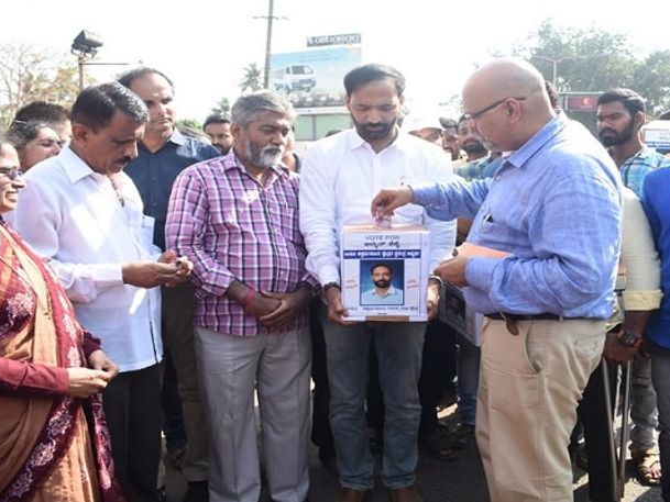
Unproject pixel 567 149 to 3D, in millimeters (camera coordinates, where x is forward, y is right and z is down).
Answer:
(2118, 791, -345)

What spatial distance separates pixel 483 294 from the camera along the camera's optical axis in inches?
92.6

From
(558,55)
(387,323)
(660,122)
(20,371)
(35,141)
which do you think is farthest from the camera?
(558,55)

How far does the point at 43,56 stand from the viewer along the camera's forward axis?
24.6 metres

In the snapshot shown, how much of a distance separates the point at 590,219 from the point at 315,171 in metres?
1.44

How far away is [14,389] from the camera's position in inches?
78.9

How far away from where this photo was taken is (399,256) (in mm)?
2581

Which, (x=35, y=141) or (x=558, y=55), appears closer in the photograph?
(x=35, y=141)

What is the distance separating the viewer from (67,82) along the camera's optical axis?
2467 centimetres

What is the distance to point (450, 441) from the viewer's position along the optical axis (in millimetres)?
3937

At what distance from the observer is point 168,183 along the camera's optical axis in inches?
138

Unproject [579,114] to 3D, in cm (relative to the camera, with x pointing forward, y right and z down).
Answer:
(3838, 1509, -843)

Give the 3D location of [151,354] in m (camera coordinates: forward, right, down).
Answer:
(2.84, -0.81, 0.46)

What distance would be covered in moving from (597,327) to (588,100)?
32.2m

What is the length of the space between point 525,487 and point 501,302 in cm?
70

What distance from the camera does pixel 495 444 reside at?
2.36 meters

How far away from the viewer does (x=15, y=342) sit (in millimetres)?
2079

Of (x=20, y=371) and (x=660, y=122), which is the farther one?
(x=660, y=122)

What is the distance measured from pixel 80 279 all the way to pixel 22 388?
1.97ft

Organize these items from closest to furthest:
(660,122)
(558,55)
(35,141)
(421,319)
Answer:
(421,319)
(35,141)
(660,122)
(558,55)

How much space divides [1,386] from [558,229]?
5.91ft

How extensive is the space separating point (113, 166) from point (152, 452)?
1.38 metres

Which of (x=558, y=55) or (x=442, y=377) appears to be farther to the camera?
(x=558, y=55)
